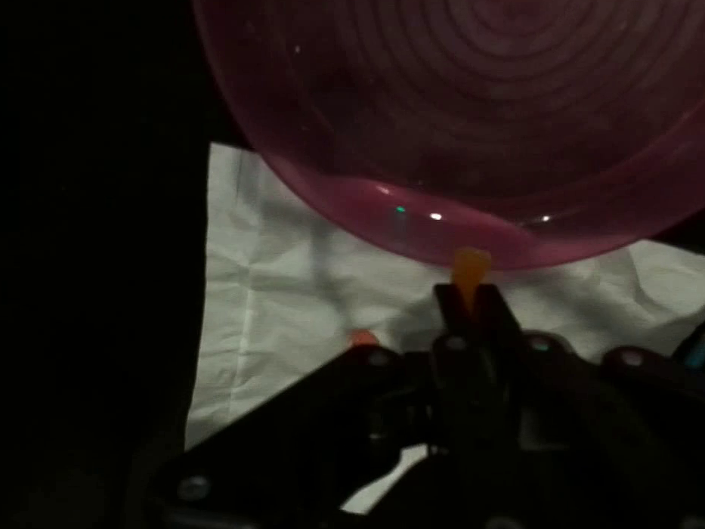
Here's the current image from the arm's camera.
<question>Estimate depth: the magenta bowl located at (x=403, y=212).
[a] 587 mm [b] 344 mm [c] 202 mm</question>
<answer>[c]</answer>
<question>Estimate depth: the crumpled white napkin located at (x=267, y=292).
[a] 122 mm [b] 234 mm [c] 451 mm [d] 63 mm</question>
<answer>[b]</answer>
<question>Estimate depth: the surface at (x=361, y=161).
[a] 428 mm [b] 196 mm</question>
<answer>[b]</answer>
